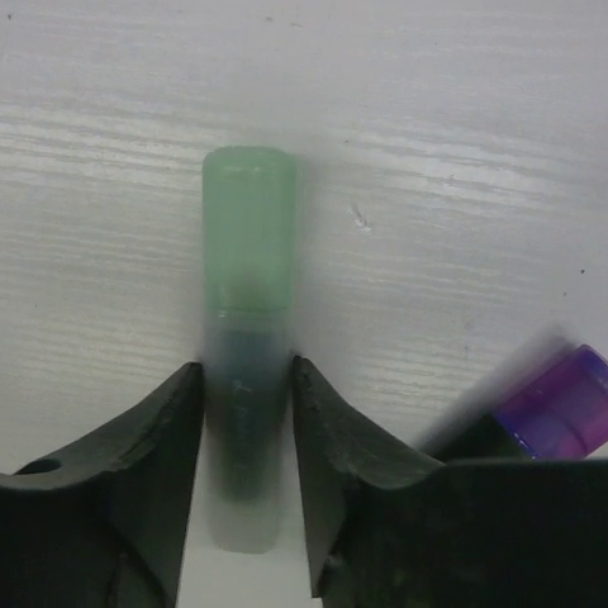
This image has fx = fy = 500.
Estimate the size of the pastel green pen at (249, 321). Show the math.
Actual size ≈ 9.9 cm
Opposite edges: (249, 147), (249, 500)
Size in the image = 500 − 147 = 353 px
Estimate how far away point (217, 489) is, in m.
0.149
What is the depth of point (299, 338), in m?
0.146
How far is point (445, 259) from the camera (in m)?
0.137
